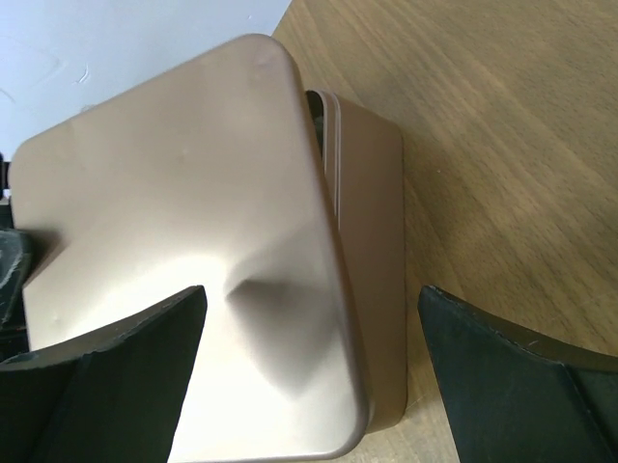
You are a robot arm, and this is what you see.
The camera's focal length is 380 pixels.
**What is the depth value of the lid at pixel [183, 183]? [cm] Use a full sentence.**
The distance between the camera and the lid comes out to 16.1cm.

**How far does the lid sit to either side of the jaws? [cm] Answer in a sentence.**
I need to move sideways to line up with the lid, and the move is 5.4cm left.

